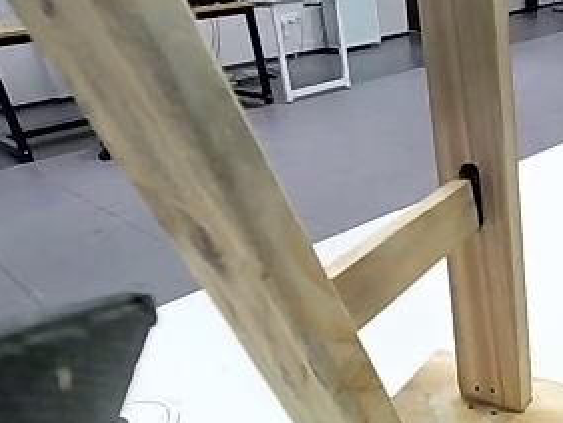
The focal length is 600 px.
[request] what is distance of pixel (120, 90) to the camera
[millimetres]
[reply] Looks like 151 millimetres.
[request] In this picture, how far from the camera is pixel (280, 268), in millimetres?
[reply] About 166 millimetres.
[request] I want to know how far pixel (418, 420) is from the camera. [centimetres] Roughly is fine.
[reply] About 29 centimetres.
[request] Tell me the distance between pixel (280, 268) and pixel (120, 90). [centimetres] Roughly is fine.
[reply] About 6 centimetres, straight-line.
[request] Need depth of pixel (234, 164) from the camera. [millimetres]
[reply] The depth is 153 millimetres.
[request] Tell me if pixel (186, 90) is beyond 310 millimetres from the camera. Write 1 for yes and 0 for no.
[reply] 0
